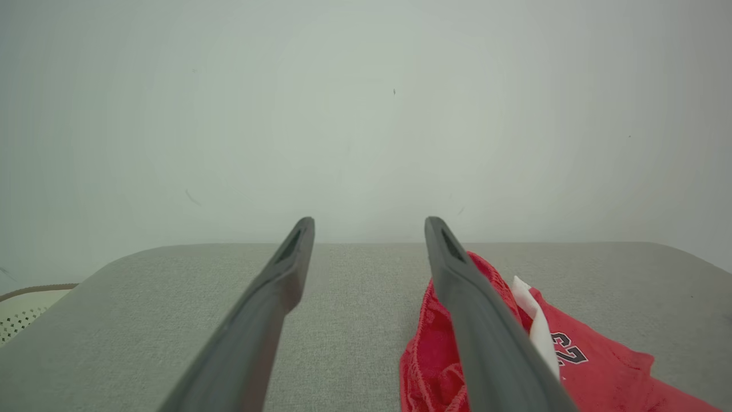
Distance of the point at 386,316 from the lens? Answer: 28.6 centimeters
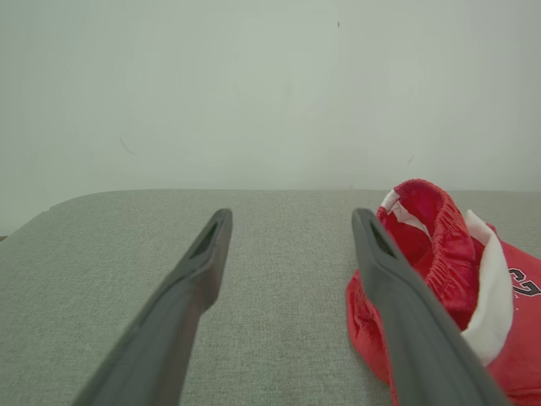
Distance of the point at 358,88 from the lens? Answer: 53.3 centimeters
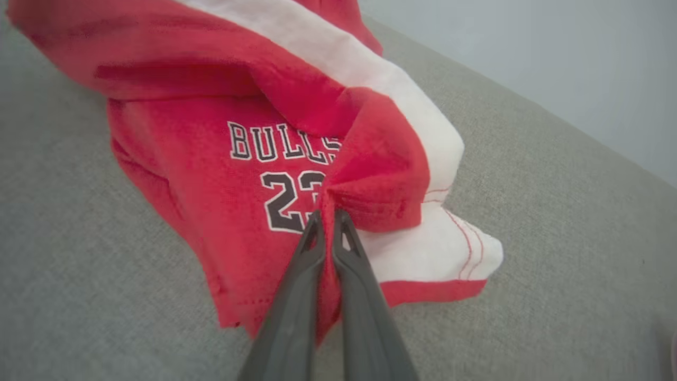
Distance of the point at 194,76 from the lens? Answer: 11.5 centimeters
